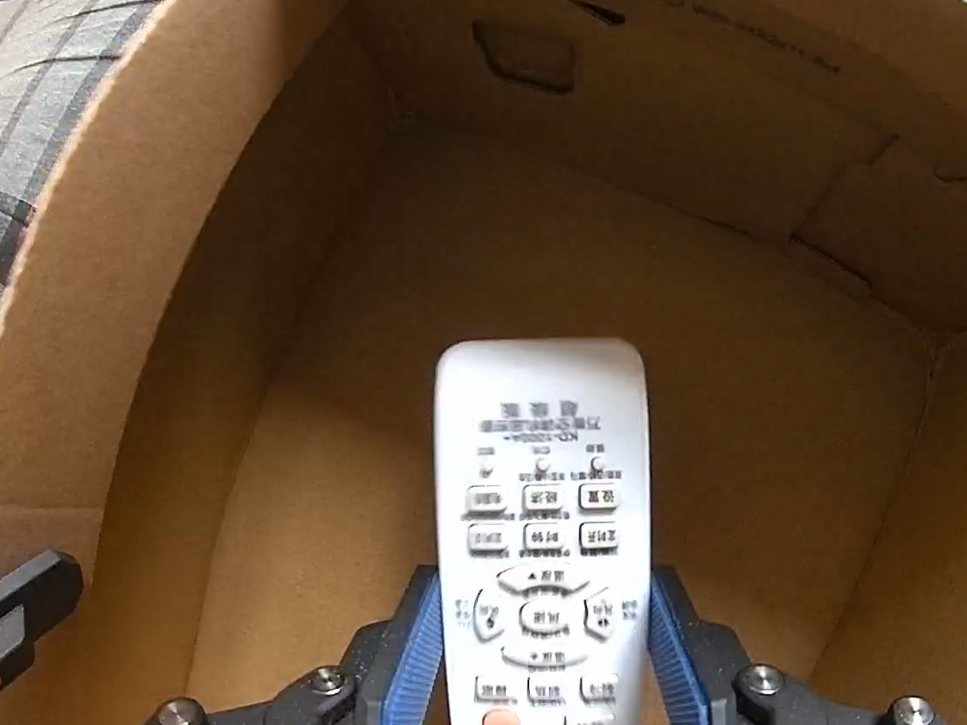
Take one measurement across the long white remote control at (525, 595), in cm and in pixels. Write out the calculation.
Actual size ≈ 4.4 cm
Opposite edges: (442, 598), (647, 593)
Size in pixels = √((647 − 442)² + (598 − 593)²) = 205 px
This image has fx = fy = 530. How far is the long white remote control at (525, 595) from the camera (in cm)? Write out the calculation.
Distance = focal length × actual size ÷ size in pixels = 530 × 4.4 ÷ 205 = 11.4 cm
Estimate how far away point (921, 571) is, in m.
0.12
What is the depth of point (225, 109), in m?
0.08
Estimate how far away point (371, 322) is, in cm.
16.0
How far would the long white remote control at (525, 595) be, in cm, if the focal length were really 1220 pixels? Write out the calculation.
Distance = focal length × actual size ÷ size in pixels = 1220 × 4.4 ÷ 205 = 26.2 cm
